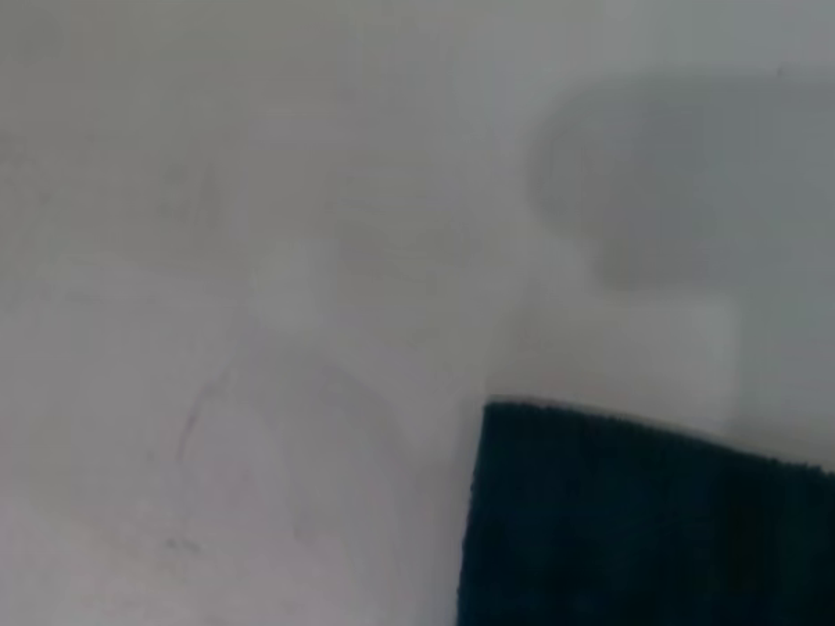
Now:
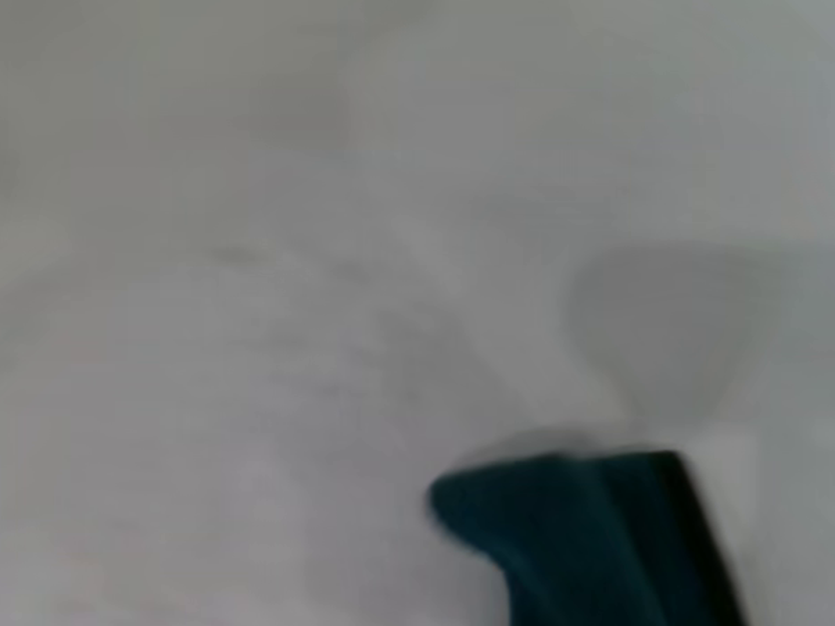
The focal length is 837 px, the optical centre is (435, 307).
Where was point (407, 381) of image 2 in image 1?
out of view
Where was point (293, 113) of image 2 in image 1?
out of view
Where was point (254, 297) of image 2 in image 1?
out of view
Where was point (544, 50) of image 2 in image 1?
out of view
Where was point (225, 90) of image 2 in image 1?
out of view
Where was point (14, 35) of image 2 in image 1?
out of view
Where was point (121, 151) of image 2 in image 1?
out of view
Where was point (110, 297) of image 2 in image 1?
out of view
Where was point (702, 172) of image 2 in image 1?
out of view
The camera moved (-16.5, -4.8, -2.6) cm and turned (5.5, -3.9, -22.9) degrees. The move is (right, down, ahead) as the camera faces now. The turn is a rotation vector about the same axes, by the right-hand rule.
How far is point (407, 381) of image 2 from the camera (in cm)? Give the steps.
In image 1: out of view, so can't triangulate
Estimated depth ≈ 25.2 cm
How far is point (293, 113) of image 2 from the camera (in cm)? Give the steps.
In image 1: out of view, so can't triangulate
Estimated depth ≈ 26.8 cm
